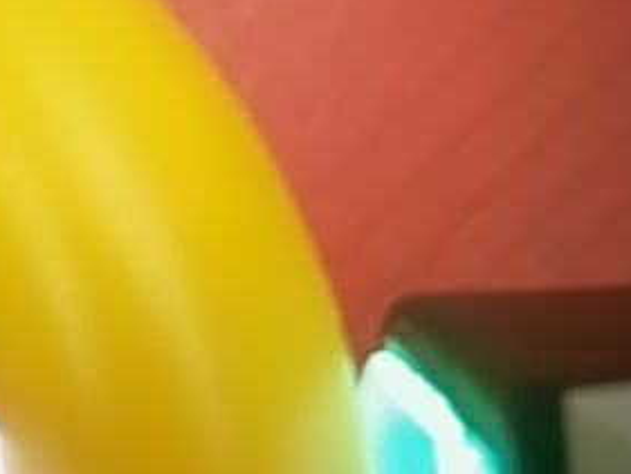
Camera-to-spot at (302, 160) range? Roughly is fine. 0.11 m
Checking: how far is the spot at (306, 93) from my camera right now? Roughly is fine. 0.11 m
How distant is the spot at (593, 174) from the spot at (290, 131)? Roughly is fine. 0.05 m
